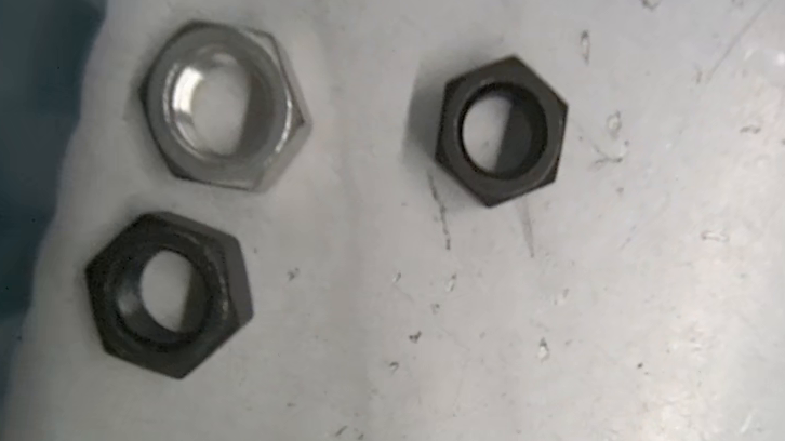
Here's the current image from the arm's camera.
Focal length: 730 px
[request] How wide is the shiny silver nut at pixel (214, 54) from the gripper's point of view?
A. 6 cm B. 3 cm
[reply] B
[request] What's the range from the camera to the shiny silver nut at pixel (214, 54)?
A. 7 cm B. 11 cm
[reply] B
